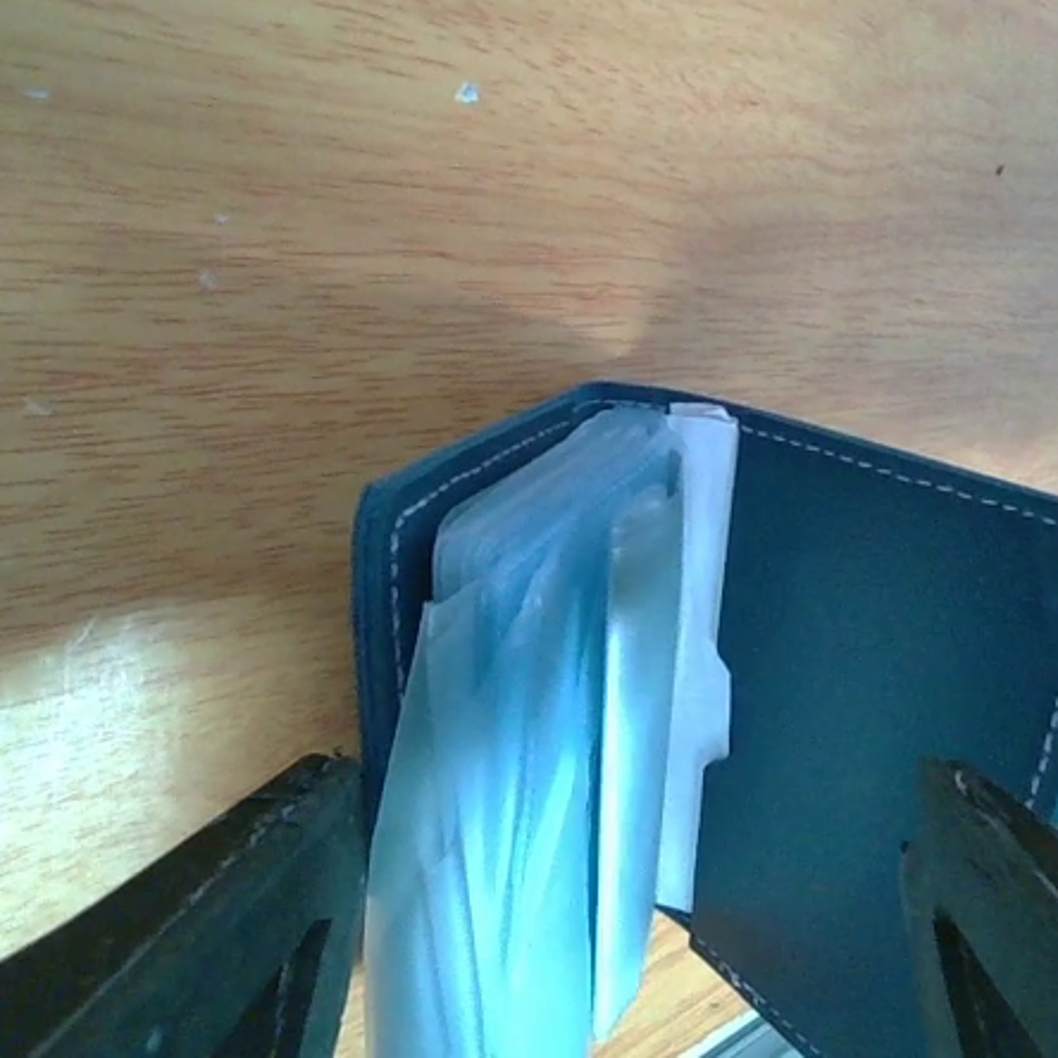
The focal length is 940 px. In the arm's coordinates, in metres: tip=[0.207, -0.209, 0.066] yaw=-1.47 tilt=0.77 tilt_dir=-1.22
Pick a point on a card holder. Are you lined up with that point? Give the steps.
Card holder: pixel (918, 606)
Spot straight below the gripper: (557, 757)
Error right in the image: about 0.045 m
Error up in the image: about 0.010 m
Image right, in the arm's axes = (cos(yaw), sin(yaw)) = (cos(-1.47), sin(-1.47)) = (0.101, -0.995)
Image up, in the arm's axes = (-sin(yaw), cos(yaw)) = (0.995, 0.101)
Move = error right * image right + error up * image up = 0.045 * (0.101, -0.995) + 0.010 * (0.995, 0.101) = (0.014, -0.044) m
Target = tip + move = (0.207, -0.209) + (0.014, -0.044) = (0.221, -0.253) m
Length of the move = sqrt(0.014^2 + (-0.044)^2) = 0.046 m
Lined up (within 0.02 m)? 0.046 >= 0.02, so no
